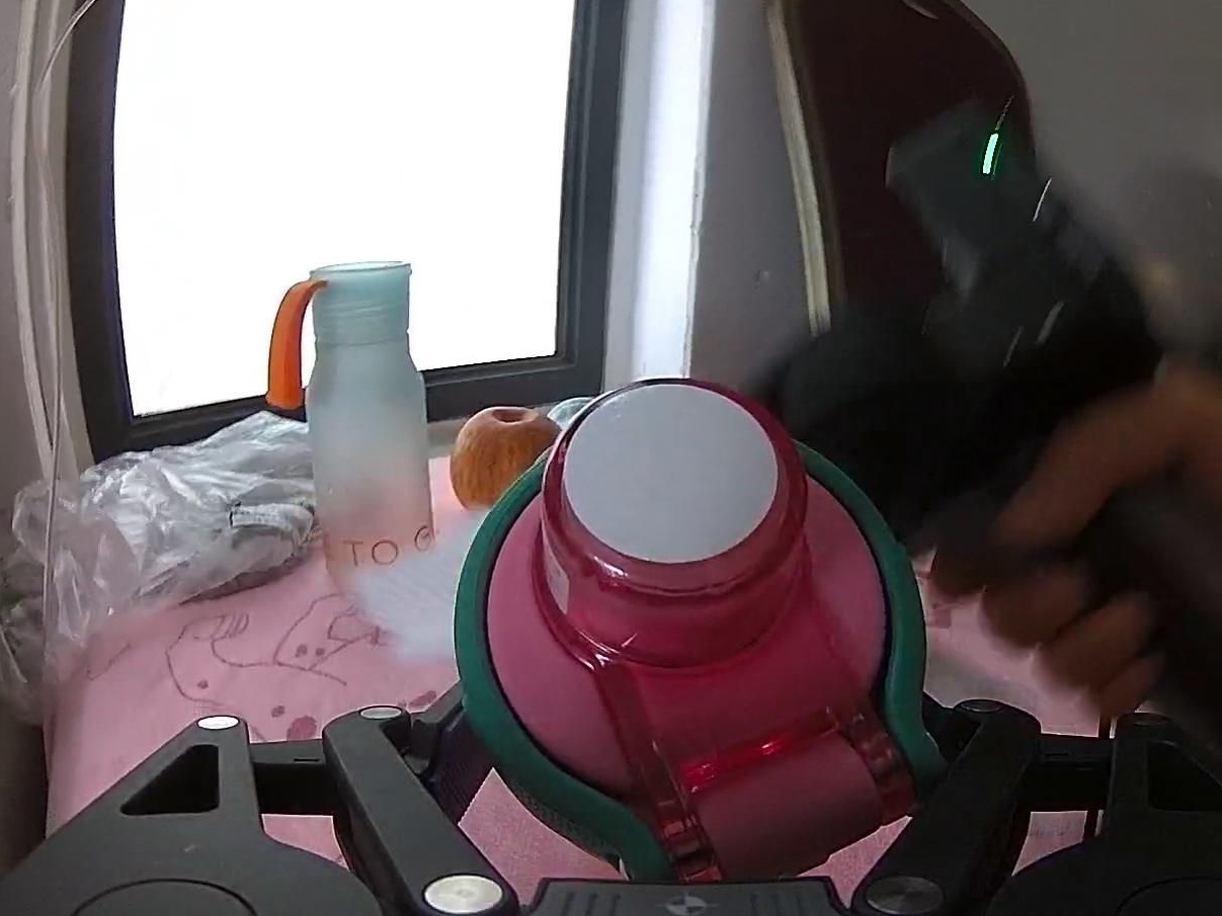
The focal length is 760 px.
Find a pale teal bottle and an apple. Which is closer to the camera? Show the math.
Pale teal bottle: at (367, 412), depth: about 34.3 cm
Apple: at (503, 442), depth: about 43.5 cm
Compare the depths: 34.3 < 43.5
Answer: pale teal bottle
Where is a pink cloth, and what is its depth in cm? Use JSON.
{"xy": [245, 655], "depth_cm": 30.2}
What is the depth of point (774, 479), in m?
0.095
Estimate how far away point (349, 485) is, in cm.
35.2
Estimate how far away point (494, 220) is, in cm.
63.9
